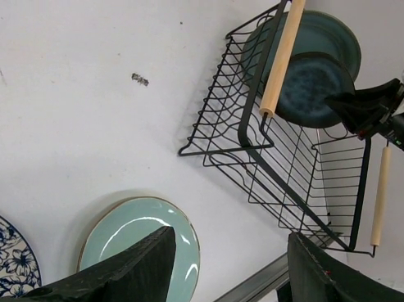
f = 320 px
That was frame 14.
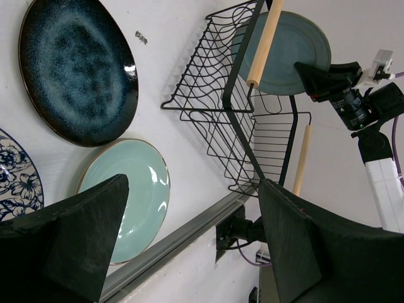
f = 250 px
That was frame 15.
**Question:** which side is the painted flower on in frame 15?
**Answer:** left

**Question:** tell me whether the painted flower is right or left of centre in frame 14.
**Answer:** left

